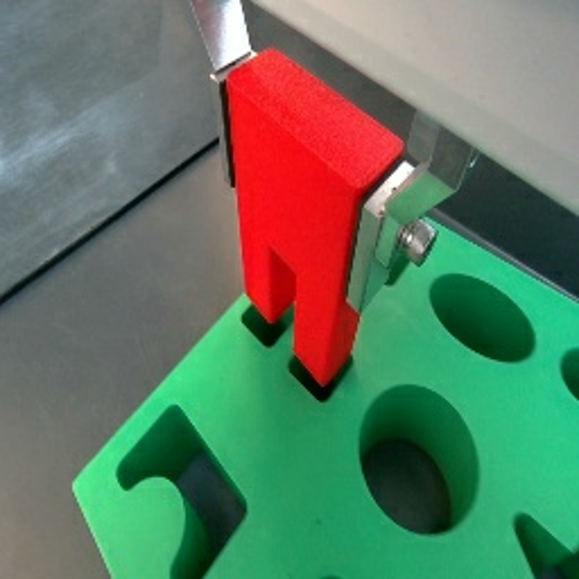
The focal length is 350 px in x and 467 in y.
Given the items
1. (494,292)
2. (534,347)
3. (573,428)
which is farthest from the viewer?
(494,292)

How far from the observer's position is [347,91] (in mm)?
350

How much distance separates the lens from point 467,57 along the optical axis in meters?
0.065

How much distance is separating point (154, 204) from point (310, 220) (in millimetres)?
274

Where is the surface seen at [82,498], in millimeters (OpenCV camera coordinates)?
(-97, 76, 169)

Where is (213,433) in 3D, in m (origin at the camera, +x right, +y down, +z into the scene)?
(-0.035, 0.055, 0.178)

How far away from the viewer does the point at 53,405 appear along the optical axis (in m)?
0.256

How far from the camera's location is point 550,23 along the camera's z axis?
56 millimetres

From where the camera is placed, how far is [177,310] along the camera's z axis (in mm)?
286

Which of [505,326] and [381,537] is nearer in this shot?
[381,537]

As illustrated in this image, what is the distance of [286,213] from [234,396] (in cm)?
8.6

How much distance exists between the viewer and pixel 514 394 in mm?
169

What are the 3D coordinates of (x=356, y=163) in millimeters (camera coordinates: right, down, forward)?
(23, -29, 108)

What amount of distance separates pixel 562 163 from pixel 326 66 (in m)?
0.336

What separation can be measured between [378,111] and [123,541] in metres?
0.318

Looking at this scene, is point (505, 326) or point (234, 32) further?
point (505, 326)

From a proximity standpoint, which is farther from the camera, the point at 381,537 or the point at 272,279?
the point at 272,279

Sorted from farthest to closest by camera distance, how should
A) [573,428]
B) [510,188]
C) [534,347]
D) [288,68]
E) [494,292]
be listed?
[510,188]
[494,292]
[534,347]
[573,428]
[288,68]

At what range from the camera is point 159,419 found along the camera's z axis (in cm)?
18.7

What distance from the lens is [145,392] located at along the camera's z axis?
0.827 feet

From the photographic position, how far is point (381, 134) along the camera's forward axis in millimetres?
114

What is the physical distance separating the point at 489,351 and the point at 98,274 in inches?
12.46

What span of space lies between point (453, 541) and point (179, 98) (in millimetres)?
385
